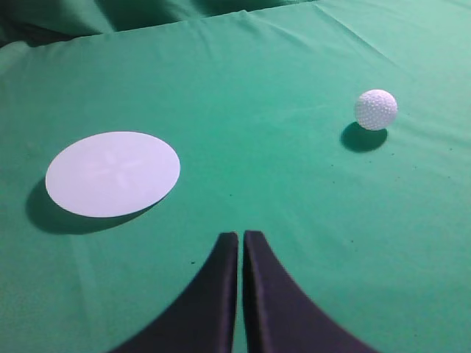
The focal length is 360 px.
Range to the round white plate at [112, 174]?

Approx. 0.335 metres.

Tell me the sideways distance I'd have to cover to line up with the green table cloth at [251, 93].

0.015 metres right.

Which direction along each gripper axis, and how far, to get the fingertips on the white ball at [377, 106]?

0.129 metres right, 0.001 metres up, 0.238 metres forward.

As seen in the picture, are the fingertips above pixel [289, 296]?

Yep.

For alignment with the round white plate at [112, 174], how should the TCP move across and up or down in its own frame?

0.117 metres left, 0.056 metres down.

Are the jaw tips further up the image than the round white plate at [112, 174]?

Nope.

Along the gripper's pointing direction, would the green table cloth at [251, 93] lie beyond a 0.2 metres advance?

Yep.

